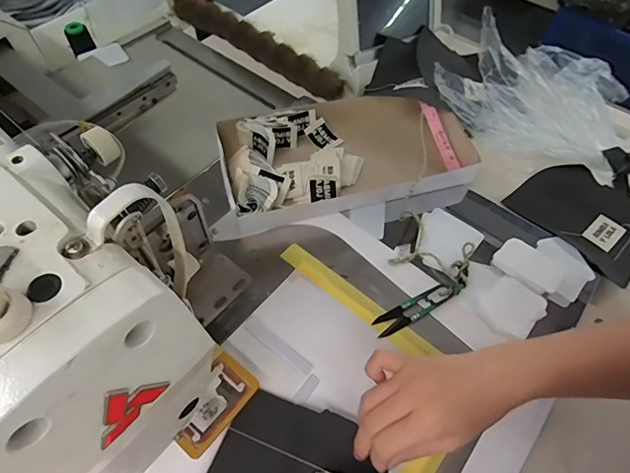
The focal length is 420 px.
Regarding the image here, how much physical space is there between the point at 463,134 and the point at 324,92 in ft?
0.705

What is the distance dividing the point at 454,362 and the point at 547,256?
231mm

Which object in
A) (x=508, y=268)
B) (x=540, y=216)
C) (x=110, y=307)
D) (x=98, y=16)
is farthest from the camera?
(x=98, y=16)

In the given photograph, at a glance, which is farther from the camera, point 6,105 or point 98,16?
point 98,16

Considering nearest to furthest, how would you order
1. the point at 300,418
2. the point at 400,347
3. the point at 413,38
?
the point at 300,418 < the point at 400,347 < the point at 413,38

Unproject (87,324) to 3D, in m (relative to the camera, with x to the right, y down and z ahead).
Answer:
(-0.087, 0.033, 0.158)

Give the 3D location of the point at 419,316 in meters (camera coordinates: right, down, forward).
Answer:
(0.109, 0.084, 0.434)

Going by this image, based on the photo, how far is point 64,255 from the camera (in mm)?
174

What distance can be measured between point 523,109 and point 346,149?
24.4 centimetres

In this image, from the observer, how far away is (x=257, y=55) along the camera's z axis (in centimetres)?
66.6

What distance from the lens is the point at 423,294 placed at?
0.451 meters

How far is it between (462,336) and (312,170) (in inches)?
10.17

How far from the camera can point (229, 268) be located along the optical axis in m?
0.423

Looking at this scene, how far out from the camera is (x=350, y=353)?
413 millimetres

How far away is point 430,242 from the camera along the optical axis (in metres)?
0.490

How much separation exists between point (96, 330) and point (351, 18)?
0.554 metres

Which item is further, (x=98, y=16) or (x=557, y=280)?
(x=98, y=16)

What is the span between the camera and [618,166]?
52.4 cm

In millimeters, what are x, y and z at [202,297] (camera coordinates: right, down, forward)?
(-110, 60, 406)

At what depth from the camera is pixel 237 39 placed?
0.690 m

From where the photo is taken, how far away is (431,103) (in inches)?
22.28

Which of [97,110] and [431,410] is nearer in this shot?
[431,410]

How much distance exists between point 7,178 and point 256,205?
0.286m
